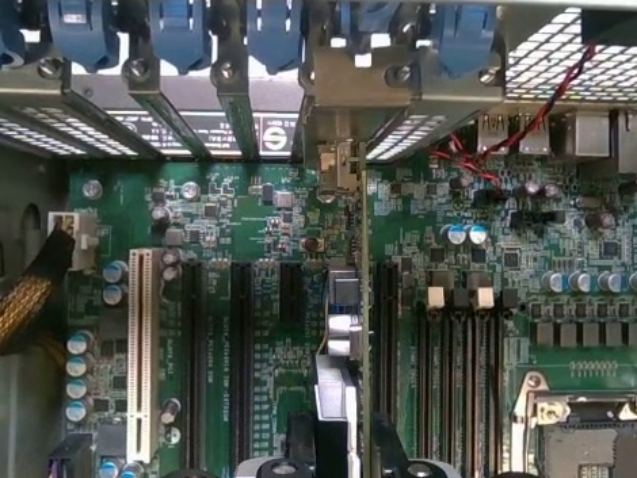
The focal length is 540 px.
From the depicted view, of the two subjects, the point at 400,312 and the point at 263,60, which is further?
the point at 400,312

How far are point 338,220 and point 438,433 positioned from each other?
0.103 m

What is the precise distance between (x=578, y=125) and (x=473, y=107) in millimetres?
103

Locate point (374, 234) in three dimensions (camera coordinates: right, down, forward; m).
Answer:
(0.024, -0.002, 0.236)

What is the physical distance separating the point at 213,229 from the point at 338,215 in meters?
0.055

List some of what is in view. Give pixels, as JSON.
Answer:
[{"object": "gpu", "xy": [342, 359]}]

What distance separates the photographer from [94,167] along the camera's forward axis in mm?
226

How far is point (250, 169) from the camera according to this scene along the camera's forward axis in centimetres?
23.1

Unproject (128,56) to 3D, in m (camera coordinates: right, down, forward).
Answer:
(-0.043, -0.042, 0.118)

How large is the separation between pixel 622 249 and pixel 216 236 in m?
0.182

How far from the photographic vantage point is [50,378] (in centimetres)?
21.7

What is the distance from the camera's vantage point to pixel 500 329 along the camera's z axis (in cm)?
23.8

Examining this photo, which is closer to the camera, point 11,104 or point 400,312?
point 11,104

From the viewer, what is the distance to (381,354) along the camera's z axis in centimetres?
23.2

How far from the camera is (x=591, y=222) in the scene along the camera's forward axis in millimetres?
242

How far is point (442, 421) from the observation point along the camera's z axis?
23.6 cm

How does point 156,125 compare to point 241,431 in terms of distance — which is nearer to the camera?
point 156,125

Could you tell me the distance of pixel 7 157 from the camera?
0.609 ft
